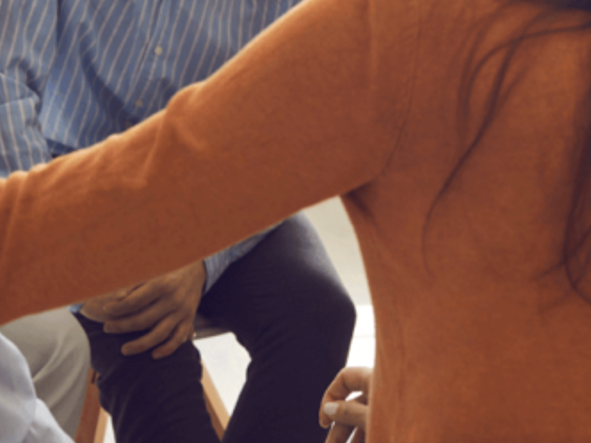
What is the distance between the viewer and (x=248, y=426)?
6.28ft

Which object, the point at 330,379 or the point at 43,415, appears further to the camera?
the point at 330,379

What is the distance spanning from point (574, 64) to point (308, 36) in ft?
0.55

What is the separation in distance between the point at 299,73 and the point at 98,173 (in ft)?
0.48

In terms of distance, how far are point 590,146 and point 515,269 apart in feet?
0.30

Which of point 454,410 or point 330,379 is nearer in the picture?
point 454,410

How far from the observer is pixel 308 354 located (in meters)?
1.95

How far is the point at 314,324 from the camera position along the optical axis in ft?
6.48

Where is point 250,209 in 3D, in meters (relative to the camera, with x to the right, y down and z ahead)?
(-0.03, -0.01, 0.80)

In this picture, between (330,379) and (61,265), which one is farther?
(330,379)

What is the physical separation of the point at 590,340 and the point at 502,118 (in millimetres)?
152

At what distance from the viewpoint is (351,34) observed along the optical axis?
77 cm

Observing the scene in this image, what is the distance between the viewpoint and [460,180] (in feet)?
2.63

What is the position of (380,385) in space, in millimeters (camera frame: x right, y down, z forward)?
(60, 115, 905)

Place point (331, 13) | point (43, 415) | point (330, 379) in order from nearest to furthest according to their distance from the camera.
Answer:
point (331, 13) → point (43, 415) → point (330, 379)

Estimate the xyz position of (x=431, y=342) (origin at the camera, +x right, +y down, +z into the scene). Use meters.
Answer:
(0.09, 0.08, 0.84)

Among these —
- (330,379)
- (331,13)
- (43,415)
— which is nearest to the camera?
(331,13)

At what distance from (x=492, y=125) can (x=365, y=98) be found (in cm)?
8

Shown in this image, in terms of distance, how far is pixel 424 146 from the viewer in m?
0.80

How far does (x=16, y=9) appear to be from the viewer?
2183mm

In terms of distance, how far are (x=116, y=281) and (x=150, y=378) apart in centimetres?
100

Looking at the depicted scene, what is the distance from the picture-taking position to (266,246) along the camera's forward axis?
2084 millimetres

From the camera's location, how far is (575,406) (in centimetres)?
81
